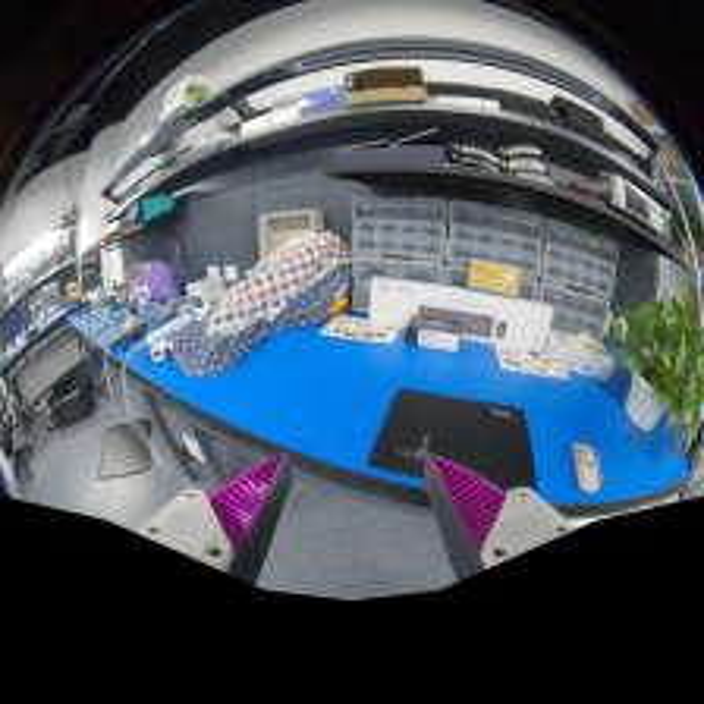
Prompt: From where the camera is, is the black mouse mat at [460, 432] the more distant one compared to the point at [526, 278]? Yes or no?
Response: no

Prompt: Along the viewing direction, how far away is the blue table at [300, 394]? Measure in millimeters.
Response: 525 mm

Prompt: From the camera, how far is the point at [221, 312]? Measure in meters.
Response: 0.719 m

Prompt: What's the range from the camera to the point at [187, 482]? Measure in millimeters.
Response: 1200 mm

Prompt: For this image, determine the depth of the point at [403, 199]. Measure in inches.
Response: 27.2 in

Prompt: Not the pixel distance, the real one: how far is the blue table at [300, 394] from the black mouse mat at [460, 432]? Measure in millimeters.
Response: 304 mm

